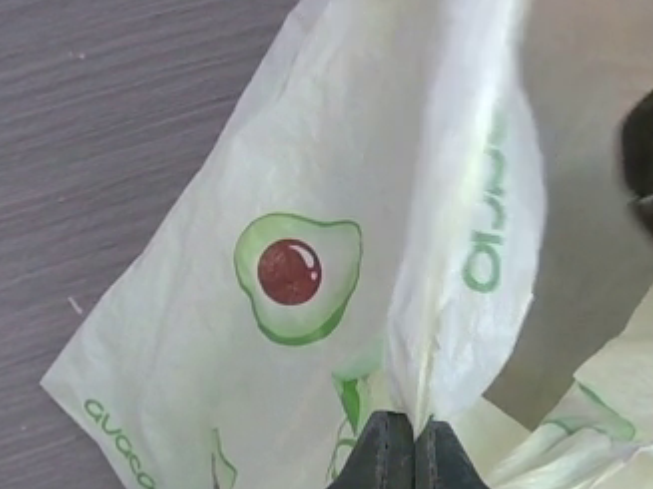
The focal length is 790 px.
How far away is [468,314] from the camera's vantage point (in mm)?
143

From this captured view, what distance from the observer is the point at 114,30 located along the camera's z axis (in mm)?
469

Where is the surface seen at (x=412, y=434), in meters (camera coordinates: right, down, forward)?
(0.015, 0.032, 0.130)

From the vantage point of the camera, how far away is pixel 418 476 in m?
0.109

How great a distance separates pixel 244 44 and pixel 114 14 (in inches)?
2.93

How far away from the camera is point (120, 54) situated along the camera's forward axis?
1.522 feet

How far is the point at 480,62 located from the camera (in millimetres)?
144

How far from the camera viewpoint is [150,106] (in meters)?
0.452

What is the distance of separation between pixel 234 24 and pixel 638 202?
292 millimetres

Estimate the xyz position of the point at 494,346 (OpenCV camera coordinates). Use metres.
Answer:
(0.032, 0.019, 0.147)

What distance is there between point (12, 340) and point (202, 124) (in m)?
0.148

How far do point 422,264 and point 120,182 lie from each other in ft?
1.055

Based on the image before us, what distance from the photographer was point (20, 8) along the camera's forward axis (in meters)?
0.476

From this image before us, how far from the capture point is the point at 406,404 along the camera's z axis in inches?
5.48

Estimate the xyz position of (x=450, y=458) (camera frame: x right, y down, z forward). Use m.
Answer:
(0.019, 0.033, 0.116)

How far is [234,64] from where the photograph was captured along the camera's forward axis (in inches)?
18.10
